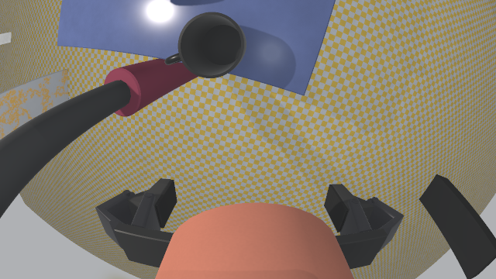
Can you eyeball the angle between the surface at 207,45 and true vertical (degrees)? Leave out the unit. 90
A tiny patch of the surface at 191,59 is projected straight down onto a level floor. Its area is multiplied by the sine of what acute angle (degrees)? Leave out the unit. 2
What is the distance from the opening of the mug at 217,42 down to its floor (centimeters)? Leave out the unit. 7.0
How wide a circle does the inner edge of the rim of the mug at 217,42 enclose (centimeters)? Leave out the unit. 7.2
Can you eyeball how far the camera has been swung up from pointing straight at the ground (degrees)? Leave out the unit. 27
